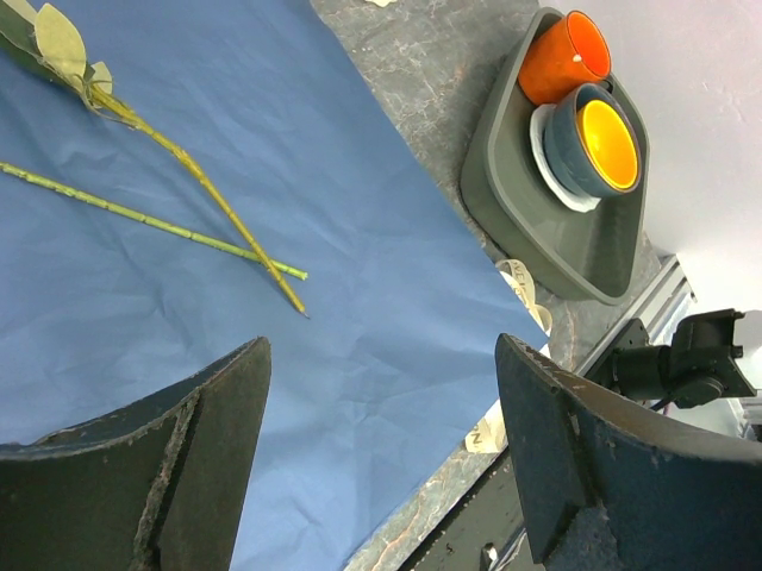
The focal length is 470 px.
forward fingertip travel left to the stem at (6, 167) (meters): 0.140
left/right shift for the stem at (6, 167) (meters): 0.215 left
